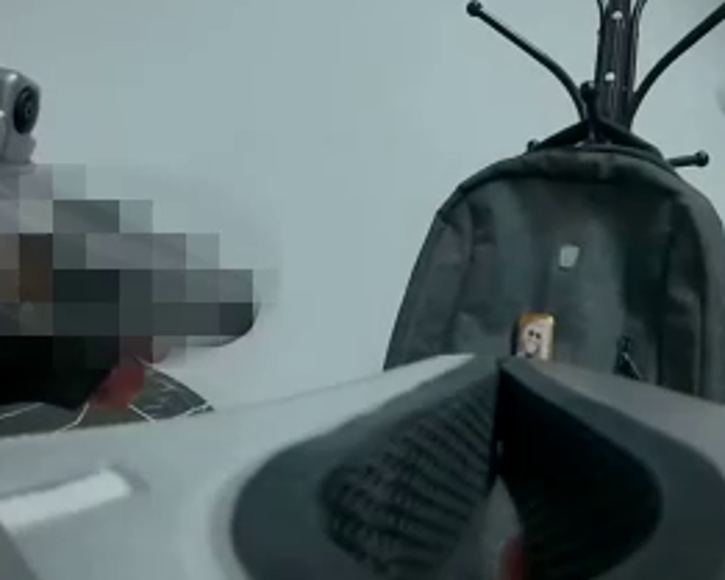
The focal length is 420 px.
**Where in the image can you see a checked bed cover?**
I can't spot any checked bed cover.

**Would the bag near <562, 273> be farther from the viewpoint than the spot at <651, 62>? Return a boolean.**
False

